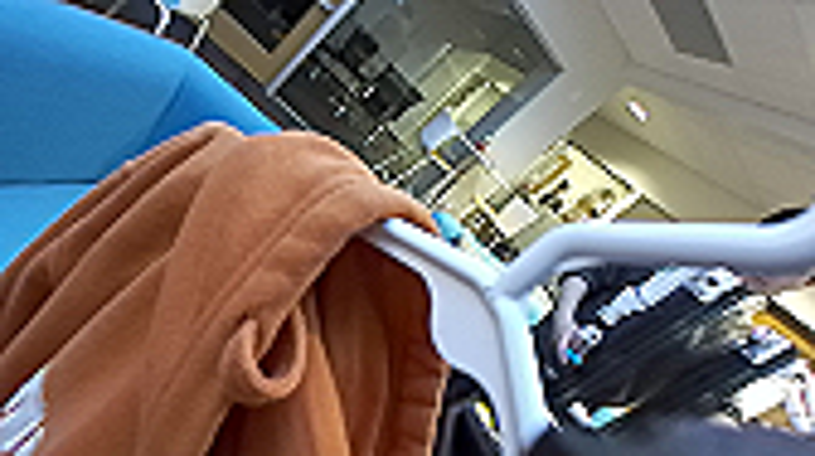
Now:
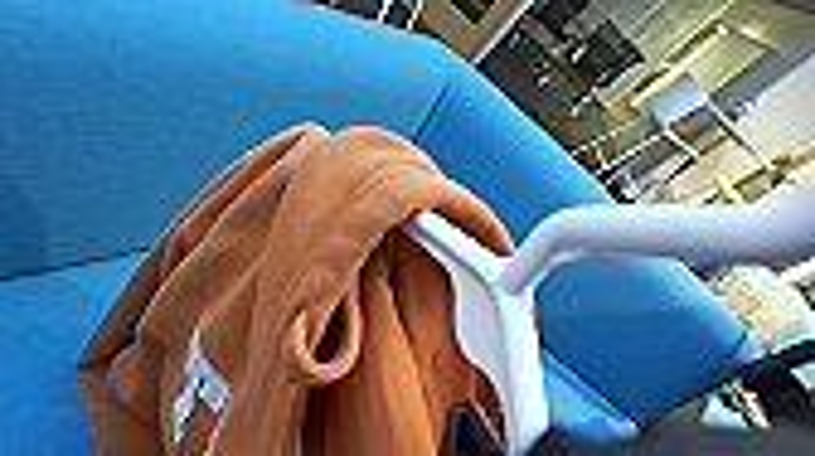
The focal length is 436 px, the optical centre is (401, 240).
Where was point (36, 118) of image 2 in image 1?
out of view
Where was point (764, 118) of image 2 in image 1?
[499, 148]
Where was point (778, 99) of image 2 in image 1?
[511, 134]
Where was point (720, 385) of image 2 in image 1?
hidden
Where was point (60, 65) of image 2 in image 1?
out of view
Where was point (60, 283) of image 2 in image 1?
out of view
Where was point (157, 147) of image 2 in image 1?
out of view
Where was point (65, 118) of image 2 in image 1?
out of view
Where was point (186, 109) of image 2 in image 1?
out of view
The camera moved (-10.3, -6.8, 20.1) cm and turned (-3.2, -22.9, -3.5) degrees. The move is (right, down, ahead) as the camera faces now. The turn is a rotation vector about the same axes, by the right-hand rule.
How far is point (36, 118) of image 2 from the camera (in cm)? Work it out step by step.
Same point in image 1: out of view, so can't triangulate
Depth ≈ 35.2 cm
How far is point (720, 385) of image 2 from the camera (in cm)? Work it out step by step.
Same point in image 1: hidden, so can't triangulate
Depth ≈ 92.5 cm
